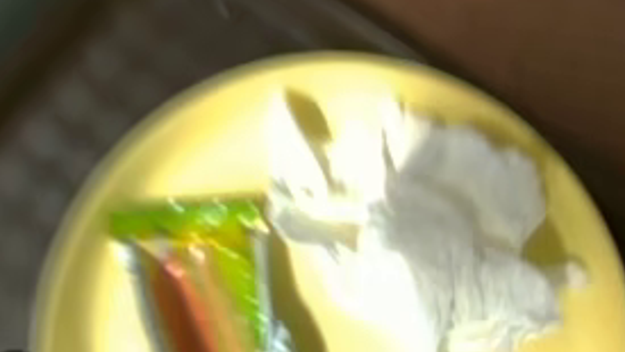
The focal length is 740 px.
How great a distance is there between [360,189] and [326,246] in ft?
0.072

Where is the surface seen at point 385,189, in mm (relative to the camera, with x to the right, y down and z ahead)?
(23, 4, 230)

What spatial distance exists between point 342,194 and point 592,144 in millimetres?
96

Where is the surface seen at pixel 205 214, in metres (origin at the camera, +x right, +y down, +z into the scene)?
(-0.036, 0.013, 0.250)

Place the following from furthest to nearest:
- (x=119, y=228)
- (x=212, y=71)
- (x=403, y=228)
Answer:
(x=212, y=71) > (x=119, y=228) > (x=403, y=228)

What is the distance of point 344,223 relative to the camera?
0.243 metres

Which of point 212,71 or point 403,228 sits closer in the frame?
point 403,228

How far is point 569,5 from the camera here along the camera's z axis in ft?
0.914

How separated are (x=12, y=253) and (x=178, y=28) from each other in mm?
100

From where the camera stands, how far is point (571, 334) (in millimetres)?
238

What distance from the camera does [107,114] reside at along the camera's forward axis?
0.883 feet

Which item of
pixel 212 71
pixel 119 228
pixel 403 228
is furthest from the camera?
pixel 212 71

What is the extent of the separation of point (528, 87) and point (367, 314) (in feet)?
0.342

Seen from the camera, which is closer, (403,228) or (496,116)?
(403,228)

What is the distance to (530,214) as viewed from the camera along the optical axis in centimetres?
23.0

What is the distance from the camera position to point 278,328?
23.6 centimetres

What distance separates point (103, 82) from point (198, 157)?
50 millimetres

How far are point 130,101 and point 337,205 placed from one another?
87 millimetres

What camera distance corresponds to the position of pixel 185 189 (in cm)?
25.4

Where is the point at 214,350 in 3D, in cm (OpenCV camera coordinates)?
(-3.1, 5.6, 23.9)

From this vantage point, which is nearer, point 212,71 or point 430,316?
point 430,316

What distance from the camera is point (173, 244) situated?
9.72 inches

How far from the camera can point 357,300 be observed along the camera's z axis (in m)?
0.241
